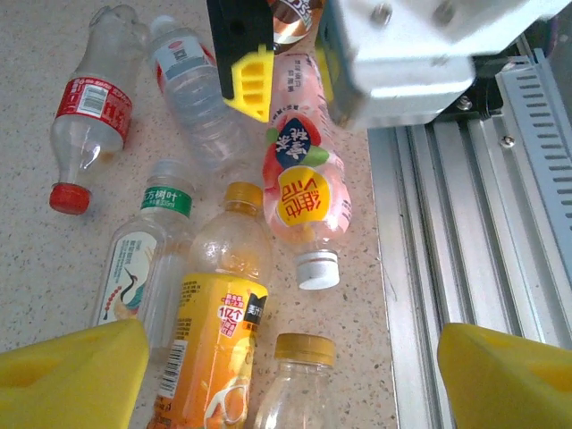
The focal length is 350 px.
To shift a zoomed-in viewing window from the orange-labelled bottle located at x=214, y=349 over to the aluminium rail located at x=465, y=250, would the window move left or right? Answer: right
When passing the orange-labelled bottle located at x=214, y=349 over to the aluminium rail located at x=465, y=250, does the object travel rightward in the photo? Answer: yes
